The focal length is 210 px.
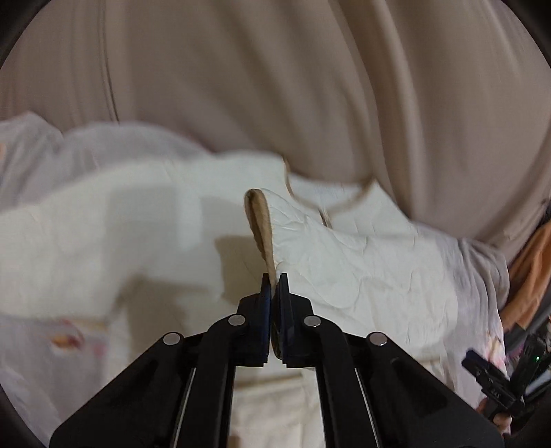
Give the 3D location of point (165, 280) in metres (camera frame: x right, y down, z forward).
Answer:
(-0.118, 0.060, 0.204)

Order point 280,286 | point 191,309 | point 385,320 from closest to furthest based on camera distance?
point 280,286
point 191,309
point 385,320

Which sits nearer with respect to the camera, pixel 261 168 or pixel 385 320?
pixel 385 320

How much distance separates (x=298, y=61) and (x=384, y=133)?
0.506ft

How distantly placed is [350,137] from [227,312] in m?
0.27

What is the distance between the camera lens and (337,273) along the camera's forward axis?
25.3 centimetres

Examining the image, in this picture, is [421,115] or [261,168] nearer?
[421,115]

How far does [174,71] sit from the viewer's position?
7.00 inches

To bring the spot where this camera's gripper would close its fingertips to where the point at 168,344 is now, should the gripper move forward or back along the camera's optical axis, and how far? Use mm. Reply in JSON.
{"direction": "back", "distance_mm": 70}

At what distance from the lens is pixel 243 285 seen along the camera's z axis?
0.23 meters

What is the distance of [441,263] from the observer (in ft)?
1.11

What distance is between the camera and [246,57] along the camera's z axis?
0.16 meters

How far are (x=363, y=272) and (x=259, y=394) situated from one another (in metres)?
0.20

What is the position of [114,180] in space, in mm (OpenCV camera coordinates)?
(-200, -56, 206)

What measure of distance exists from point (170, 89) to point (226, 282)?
0.24 m

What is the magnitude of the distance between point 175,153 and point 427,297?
1.451 ft

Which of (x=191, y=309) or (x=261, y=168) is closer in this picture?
(x=191, y=309)

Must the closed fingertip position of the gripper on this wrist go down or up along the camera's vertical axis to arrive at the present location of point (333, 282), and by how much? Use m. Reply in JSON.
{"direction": "down", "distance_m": 0.034}

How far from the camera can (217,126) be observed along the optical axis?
0.796ft

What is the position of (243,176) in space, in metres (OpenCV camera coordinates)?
(-0.045, -0.069, 0.297)

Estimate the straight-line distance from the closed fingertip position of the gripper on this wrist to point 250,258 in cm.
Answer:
12.6

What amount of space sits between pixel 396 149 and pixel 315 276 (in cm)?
20.8

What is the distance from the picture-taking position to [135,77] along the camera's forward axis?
17.9cm

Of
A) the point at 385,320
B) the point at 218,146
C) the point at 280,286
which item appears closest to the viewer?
the point at 280,286

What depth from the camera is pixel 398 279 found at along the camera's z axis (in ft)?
0.90

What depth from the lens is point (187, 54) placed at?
162mm

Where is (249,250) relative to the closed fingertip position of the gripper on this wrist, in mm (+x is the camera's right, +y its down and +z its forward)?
(-30, -3, 130)
